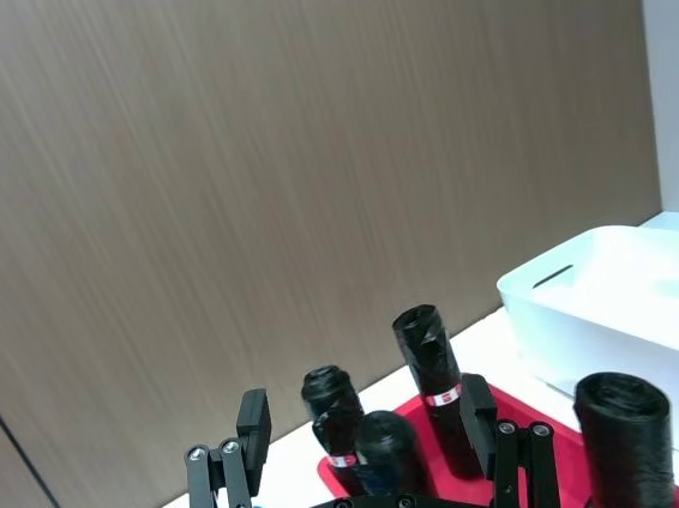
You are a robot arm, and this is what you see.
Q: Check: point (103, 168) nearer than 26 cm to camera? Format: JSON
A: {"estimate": false}
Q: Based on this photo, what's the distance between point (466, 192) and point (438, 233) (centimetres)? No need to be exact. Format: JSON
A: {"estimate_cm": 7}
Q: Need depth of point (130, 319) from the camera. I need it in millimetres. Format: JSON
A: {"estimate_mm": 481}
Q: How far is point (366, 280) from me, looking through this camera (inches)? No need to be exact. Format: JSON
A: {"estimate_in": 24}
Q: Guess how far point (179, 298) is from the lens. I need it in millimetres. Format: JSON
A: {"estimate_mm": 500}
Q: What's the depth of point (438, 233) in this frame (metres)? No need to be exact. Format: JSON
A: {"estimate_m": 0.63}
